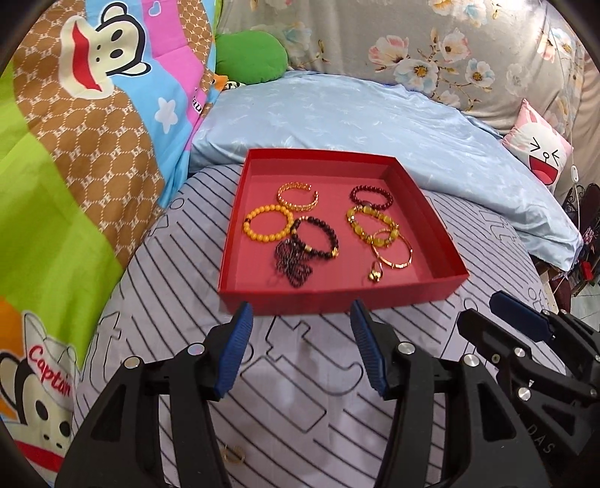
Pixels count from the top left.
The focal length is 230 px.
<question>What distance separates the surface at (x=438, y=390) from the surface at (x=393, y=358)?</question>
<answer>2.3 cm or so.</answer>
<question>How far into the scene is the surface at (x=219, y=281), counting from the camera?</question>
<answer>Somewhere near 17.3 cm.</answer>
<question>For this image, determine the depth of the surface at (x=473, y=142).</question>
<answer>It's 57.4 cm away.</answer>
<question>depth from camera for the surface at (x=438, y=390)</question>
<answer>Somewhere near 6.0 cm.</answer>
<question>i need the depth for the surface at (x=393, y=358)</question>
<answer>Close to 7.3 cm.</answer>
<question>The surface at (x=473, y=142) and the surface at (x=219, y=281): distance?</question>
<answer>Looks like 86.3 cm.</answer>
<question>Please verify whether the lens is less than 7 cm from the surface at (x=124, y=337). Return a boolean.</question>
<answer>False</answer>
<question>Estimate depth: the surface at (x=113, y=318).</question>
<answer>Looks like 18.1 cm.</answer>
